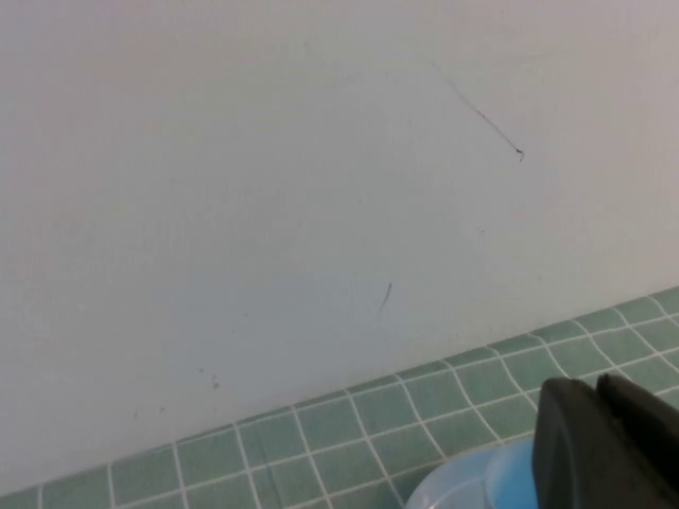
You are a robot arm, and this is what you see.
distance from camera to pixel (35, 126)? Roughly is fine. The depth is 37 cm.
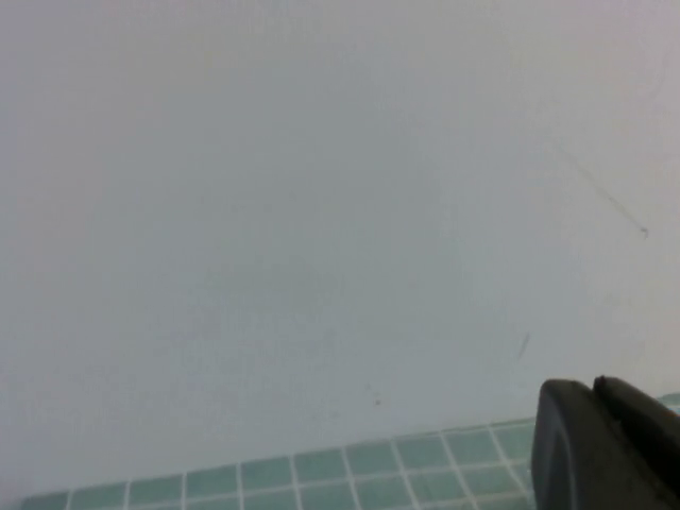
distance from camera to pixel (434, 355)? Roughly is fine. The depth is 61 cm.
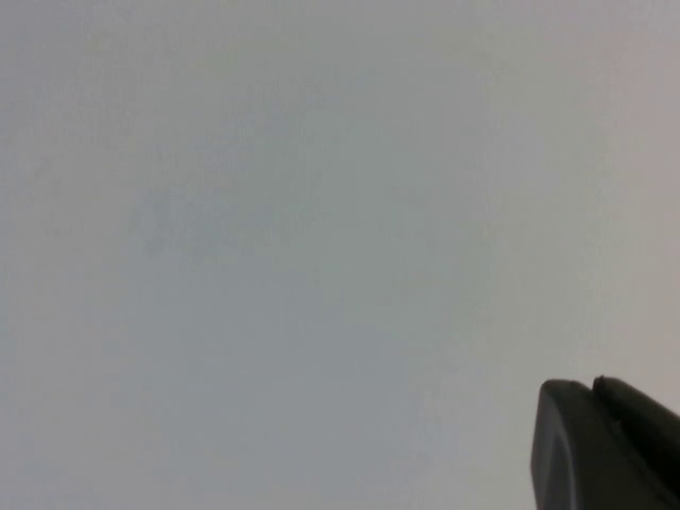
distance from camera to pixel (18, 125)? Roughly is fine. The depth is 43 cm.
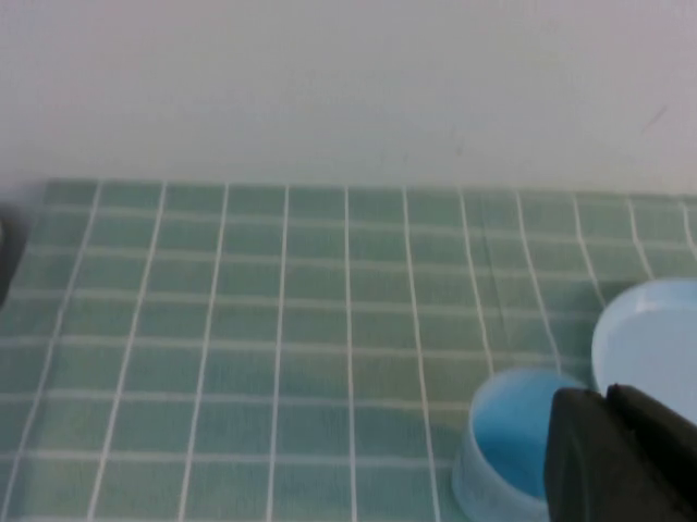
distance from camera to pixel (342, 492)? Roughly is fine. The depth is 39 cm.
